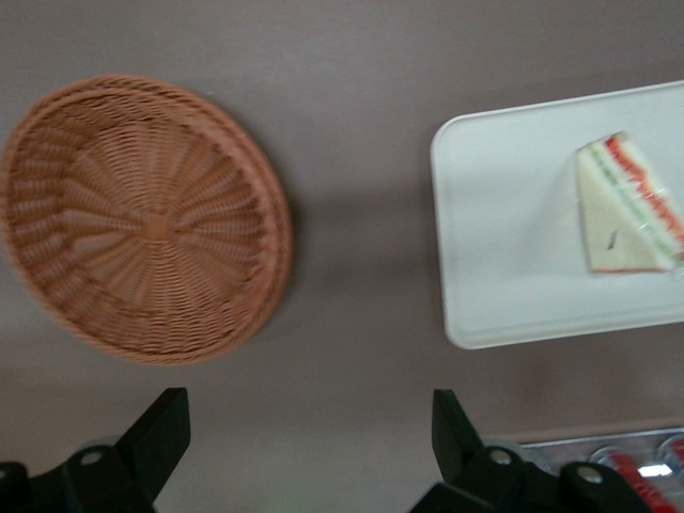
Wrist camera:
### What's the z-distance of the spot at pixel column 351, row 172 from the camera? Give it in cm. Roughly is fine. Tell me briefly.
44cm from the camera.

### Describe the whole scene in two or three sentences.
A round wicker basket sits on the left of a plain grey-brown surface, and a pale rectangular tray with a wedge-shaped sandwich on it is on the right. Two black gripper fingers reach in from the bottom edge. Part of a clear container with red items inside shows in the lower right corner.

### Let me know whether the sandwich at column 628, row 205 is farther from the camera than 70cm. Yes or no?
no

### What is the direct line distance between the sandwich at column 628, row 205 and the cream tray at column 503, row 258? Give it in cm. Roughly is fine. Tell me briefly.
About 13cm, straight-line.

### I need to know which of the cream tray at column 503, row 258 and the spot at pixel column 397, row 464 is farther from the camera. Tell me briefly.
the spot at pixel column 397, row 464

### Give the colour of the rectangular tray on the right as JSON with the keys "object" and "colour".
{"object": "rectangular tray", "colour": "white"}

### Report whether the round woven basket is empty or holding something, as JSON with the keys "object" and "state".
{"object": "round woven basket", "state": "empty"}

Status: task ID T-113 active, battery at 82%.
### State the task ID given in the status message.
T-113

